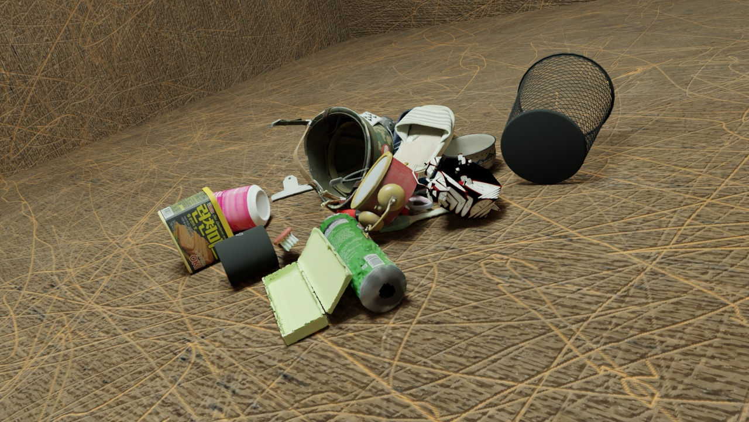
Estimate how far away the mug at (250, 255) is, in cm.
94.0
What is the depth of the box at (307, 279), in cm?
80.9
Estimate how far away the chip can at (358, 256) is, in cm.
81.9
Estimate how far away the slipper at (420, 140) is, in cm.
107.8
